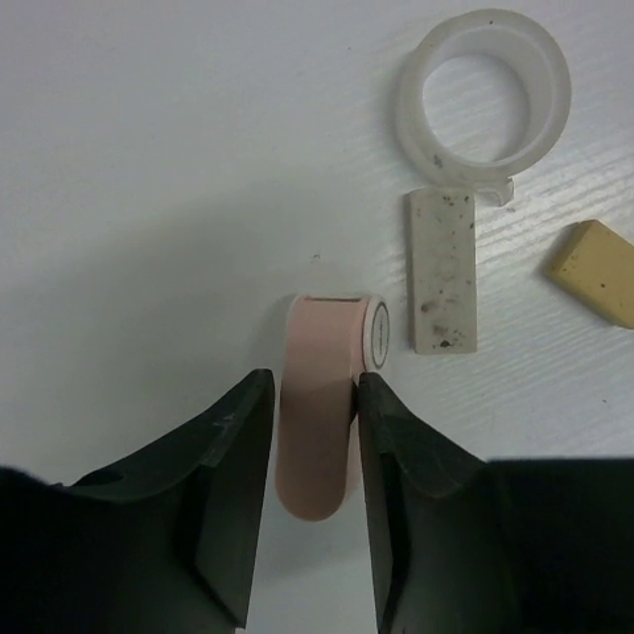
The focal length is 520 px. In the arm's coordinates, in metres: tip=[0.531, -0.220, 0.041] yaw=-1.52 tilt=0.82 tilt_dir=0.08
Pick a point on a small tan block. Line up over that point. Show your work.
Small tan block: at (598, 267)
Where the gripper would land: (313, 380)
Error right in the image ≈ 0.090 m
Error up in the image ≈ 0.032 m
Image right, in the arm's axes = (cos(yaw), sin(yaw)) = (cos(-1.52), sin(-1.52)) = (0.051, -0.999)
Image up, in the arm's axes = (-sin(yaw), cos(yaw)) = (0.999, 0.051)
Move = error right * image right + error up * image up = 0.090 * (0.051, -0.999) + 0.032 * (0.999, 0.051) = (0.037, -0.088) m
New position = tip + move = (0.531, -0.220) + (0.037, -0.088) = (0.568, -0.308) m
Length of the move = sqrt(0.037^2 + (-0.088)^2) = 0.095 m
Lined up before moving (within 0.02 m)? 0.095 >= 0.02, so no
